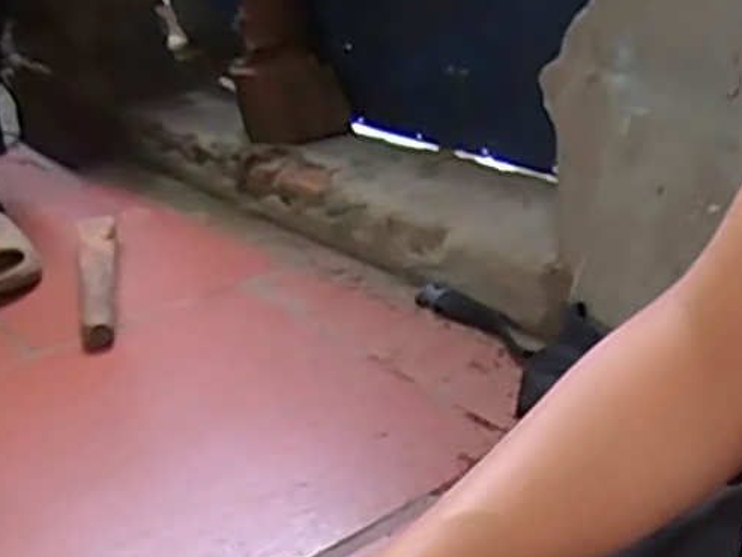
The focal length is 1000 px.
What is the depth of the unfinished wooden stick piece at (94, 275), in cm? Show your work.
Edges: (96, 216), (100, 351)
Physical span ≈ 16.6 cm
Span in the image = √((100 - 96)² + (351 - 216)²) = 135 px
Distance = focal length · physical span / span in the image = 1000 · 16.6 / 135 = 123.0 cm
